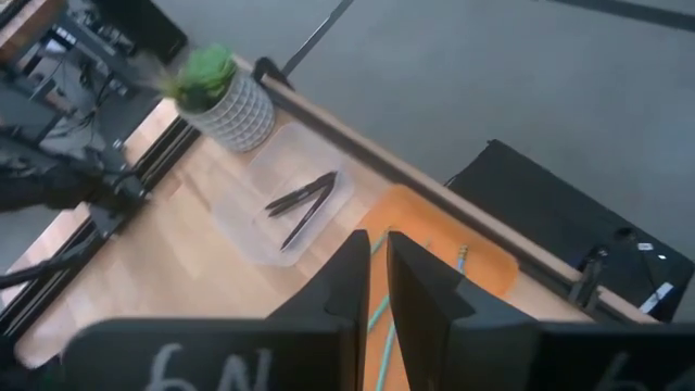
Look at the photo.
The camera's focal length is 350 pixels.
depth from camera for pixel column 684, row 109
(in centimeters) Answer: 116.1
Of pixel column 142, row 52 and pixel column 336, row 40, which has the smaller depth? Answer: pixel column 336, row 40
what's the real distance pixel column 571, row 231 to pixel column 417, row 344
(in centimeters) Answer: 77.4
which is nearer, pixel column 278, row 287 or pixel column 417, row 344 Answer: pixel column 417, row 344
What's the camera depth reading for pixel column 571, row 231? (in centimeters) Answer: 71.2
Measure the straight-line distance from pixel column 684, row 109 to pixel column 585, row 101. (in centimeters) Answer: 27.9
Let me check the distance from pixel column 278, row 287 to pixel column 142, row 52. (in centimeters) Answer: 287.4
